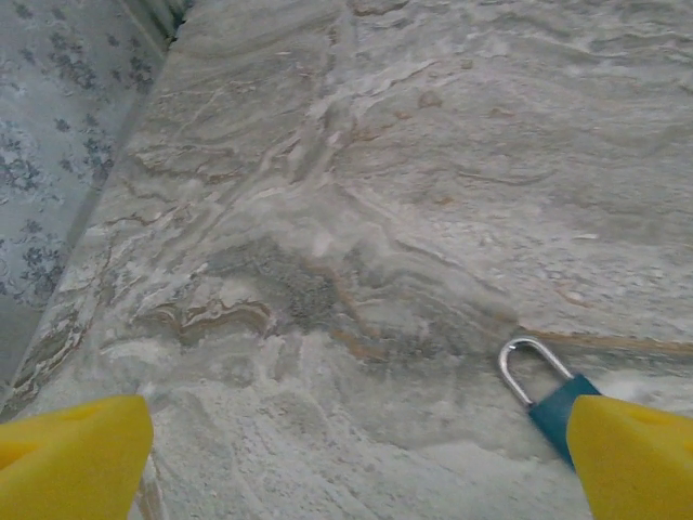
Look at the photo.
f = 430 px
The range from the camera to the padlock near x=547, y=392 is 0.158 m.
Looking through the camera, the point at x=169, y=243 is about 0.261 m away.
The estimated distance from the point at x=257, y=87 to the padlock near x=547, y=392 is 0.277 m.
The camera's distance to the point at x=18, y=63 comes out to 0.329 m.
In this image, the depth of the point at x=257, y=87 is roughly 0.314 m.
From the lens, the point at x=298, y=446 is about 0.177 m away.
Comparing the point at x=64, y=250 and the point at x=335, y=413, the more distant object is the point at x=64, y=250.
